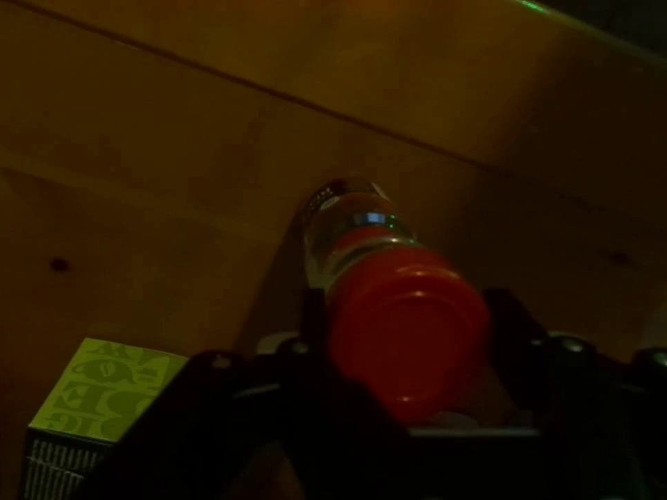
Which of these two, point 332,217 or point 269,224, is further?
point 269,224

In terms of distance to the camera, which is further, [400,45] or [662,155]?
[662,155]

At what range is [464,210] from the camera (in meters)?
0.296

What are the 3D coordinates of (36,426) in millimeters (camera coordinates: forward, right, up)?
(216, -129, -77)

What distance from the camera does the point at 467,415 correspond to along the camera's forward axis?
13.61 inches

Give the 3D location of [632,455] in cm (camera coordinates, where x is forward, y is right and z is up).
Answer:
(8.2, 4.7, -3.3)

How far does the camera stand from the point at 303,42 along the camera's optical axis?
0.840 feet

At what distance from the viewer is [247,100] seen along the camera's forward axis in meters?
0.261

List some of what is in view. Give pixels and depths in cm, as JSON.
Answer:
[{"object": "green-and-black box", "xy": [107, 389], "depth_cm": 25.0}, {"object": "bottle", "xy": [351, 221], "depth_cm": 20.2}, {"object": "red lid", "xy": [411, 333], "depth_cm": 15.2}]

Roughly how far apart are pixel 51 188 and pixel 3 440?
168 mm

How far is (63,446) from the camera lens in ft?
0.720

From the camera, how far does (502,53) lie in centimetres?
27.0

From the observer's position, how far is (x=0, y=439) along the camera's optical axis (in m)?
0.308

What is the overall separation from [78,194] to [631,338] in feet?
1.145

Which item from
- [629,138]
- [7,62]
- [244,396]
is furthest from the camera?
[629,138]

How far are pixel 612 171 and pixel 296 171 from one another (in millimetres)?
181

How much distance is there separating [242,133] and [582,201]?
0.199 m

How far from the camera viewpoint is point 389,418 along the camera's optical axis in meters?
0.092
